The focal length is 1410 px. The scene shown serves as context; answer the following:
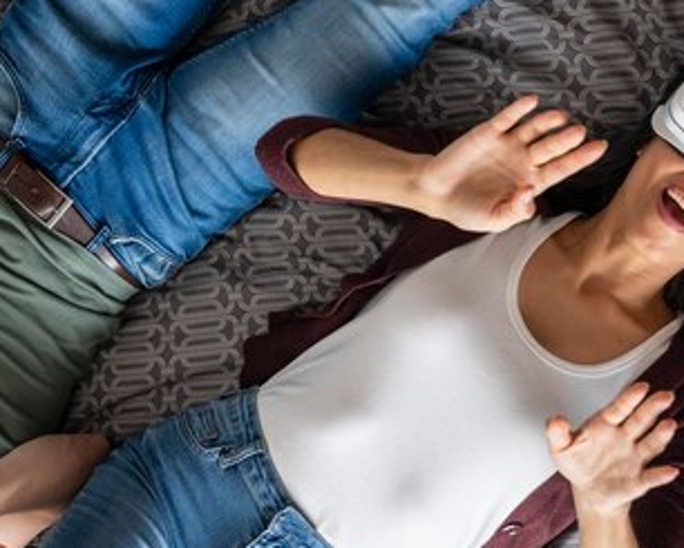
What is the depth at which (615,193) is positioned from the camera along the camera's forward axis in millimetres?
1498

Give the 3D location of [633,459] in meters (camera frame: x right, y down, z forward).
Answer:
(0.26, 0.17, 1.30)

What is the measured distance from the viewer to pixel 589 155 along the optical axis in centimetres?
129

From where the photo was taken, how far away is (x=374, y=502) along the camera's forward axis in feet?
4.80

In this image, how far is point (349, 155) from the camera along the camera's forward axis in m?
1.48

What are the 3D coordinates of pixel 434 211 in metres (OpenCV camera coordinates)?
(0.09, -0.06, 1.39)

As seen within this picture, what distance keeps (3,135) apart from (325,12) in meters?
0.40

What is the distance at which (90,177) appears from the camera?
1660 millimetres

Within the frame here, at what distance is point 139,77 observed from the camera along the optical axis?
1.70 m

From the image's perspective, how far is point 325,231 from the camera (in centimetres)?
173

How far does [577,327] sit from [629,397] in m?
0.20

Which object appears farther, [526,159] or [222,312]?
[222,312]

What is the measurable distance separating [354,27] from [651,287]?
0.44 meters

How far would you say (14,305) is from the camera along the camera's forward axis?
5.45 feet

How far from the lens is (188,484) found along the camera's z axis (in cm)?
153

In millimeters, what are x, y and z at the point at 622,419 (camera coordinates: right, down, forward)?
(246, 129, 1278)

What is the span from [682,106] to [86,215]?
684 millimetres

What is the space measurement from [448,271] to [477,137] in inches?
7.7

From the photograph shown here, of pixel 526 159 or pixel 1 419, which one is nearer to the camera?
pixel 526 159

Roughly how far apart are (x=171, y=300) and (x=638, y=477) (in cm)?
68

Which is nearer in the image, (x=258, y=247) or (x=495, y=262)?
(x=495, y=262)
